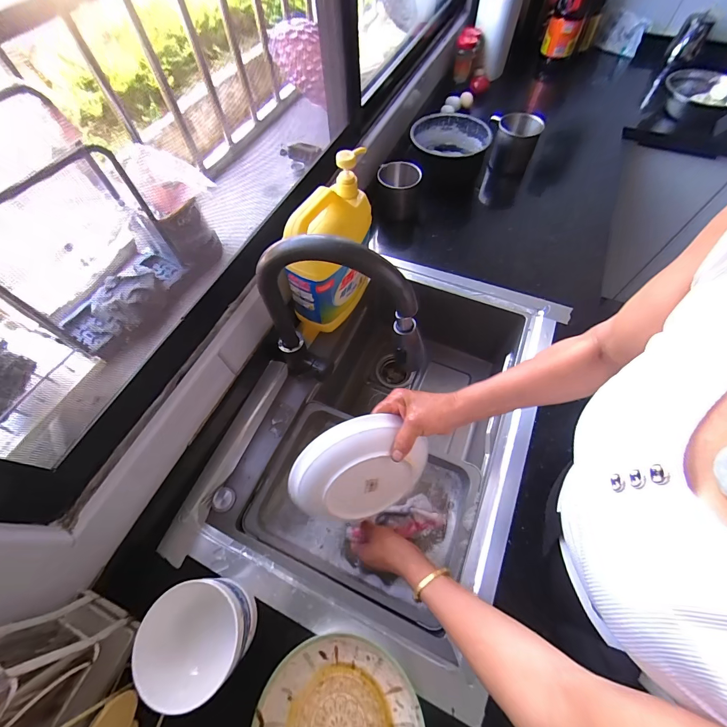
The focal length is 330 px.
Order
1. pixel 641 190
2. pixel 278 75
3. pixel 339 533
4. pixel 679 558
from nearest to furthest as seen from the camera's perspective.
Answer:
pixel 679 558, pixel 339 533, pixel 278 75, pixel 641 190

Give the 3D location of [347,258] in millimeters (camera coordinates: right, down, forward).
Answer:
(-17, -115, 364)

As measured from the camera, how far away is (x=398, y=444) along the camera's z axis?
41.6cm

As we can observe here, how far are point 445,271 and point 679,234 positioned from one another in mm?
1022

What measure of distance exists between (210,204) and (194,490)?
58.7 centimetres

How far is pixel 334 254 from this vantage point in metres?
0.36

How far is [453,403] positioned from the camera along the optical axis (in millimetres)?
416

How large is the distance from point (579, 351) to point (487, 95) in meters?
1.23

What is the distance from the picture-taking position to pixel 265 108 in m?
1.02

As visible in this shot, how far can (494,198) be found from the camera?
1031mm

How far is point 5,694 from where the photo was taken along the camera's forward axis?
287 mm

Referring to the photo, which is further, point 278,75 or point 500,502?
point 278,75

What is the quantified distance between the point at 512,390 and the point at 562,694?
28.0cm

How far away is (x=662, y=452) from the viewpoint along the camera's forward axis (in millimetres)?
219

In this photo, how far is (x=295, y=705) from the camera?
1.391 ft

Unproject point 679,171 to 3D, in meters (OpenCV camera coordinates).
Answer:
(1.046, -0.636, 1.098)

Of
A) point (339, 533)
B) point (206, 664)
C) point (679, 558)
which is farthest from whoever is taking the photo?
point (339, 533)

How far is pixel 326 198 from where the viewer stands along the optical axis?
1.619ft

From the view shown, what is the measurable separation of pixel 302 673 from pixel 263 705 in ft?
0.17

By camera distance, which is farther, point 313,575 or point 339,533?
point 339,533

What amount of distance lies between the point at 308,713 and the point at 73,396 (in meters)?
0.53

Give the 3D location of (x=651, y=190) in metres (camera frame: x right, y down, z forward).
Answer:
(0.976, -0.587, 1.125)

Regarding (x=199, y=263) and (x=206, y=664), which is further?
(x=199, y=263)
